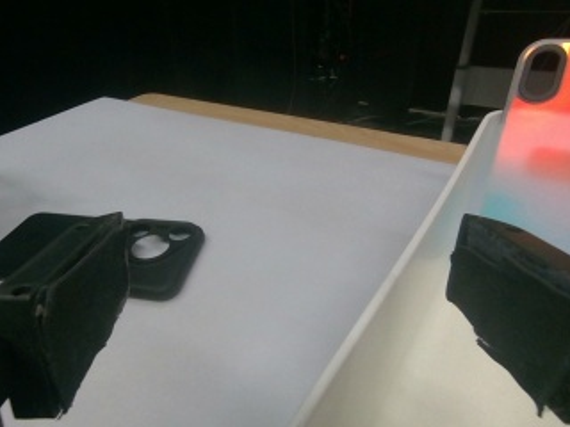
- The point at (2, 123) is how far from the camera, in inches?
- It's 39.2 in away.
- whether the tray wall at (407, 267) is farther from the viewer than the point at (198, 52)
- No.
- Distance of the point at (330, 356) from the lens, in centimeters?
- Around 22.1 cm.
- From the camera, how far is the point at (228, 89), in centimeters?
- Approximately 153.6 cm.
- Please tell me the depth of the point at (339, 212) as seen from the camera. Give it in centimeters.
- I'd estimate 33.8 cm.
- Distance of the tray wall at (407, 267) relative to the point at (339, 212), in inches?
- Straight line: 7.6 in.
